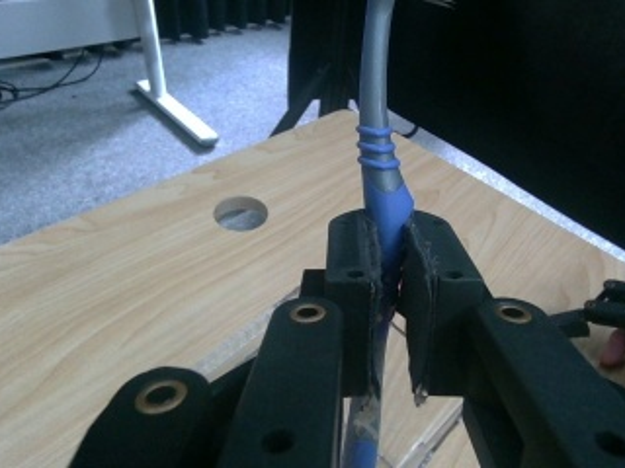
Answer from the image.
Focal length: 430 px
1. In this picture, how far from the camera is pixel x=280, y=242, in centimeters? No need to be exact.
Approximately 38 cm.
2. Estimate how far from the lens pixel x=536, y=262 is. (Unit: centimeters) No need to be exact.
Somewhere near 39 cm.
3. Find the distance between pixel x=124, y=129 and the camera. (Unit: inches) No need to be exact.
Its depth is about 60 in.
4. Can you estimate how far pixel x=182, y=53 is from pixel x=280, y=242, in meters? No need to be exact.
Roughly 1.97 m.
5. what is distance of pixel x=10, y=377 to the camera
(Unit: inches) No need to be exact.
Looks like 11 in.
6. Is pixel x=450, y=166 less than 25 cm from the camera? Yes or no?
No
